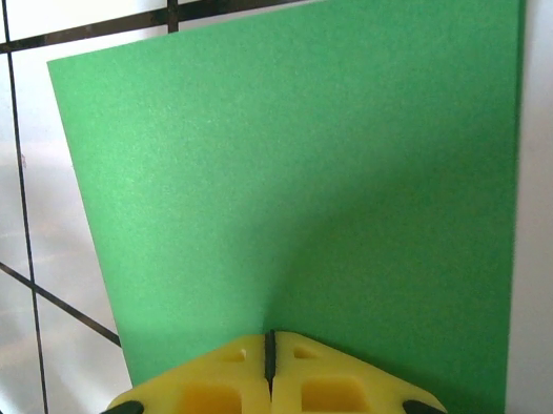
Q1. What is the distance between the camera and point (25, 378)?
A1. 203 millimeters.

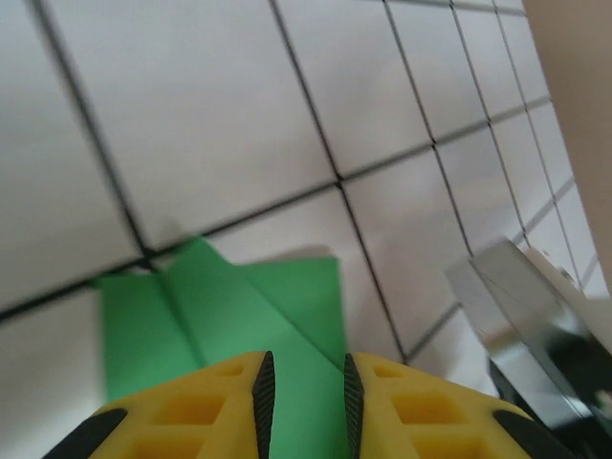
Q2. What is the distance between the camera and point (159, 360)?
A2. 121 millimeters.

